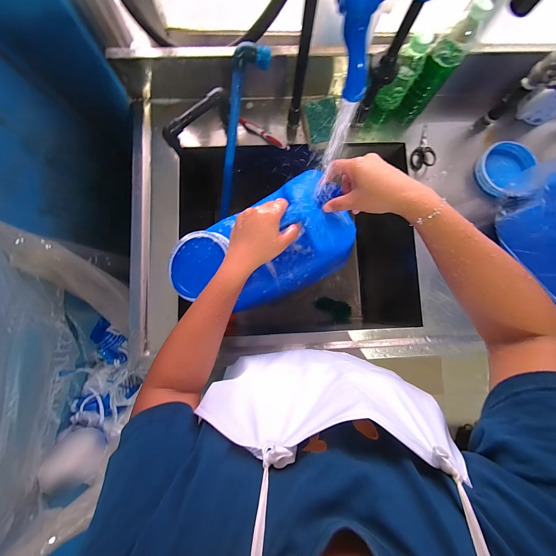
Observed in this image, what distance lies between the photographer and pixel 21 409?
454 mm

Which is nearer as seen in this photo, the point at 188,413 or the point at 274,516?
the point at 274,516

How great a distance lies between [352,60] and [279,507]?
35.8 cm

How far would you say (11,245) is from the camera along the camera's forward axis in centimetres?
44.0

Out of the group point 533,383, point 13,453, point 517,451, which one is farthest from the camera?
point 13,453

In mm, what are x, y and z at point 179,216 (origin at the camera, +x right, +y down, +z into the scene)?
(-214, -135, 548)

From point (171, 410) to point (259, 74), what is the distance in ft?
2.119

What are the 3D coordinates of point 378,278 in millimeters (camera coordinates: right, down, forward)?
(348, 1, 871)

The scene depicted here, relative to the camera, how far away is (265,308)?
836 mm

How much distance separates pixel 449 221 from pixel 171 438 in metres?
0.396

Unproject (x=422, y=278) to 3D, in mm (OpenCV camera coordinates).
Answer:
(314, 1, 547)

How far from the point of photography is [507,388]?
0.808 ft

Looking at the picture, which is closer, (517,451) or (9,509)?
(517,451)

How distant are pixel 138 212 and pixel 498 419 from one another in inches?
25.57

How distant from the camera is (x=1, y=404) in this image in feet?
1.392

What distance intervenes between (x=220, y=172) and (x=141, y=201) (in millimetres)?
185

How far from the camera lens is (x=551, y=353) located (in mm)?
246

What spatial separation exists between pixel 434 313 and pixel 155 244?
0.616 meters

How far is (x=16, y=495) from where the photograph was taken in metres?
0.468

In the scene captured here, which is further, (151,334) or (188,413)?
(151,334)

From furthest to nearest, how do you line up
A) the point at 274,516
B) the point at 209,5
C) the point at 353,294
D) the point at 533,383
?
the point at 353,294
the point at 209,5
the point at 533,383
the point at 274,516

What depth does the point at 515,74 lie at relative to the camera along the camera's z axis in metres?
0.589

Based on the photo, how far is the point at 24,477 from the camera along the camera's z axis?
482mm
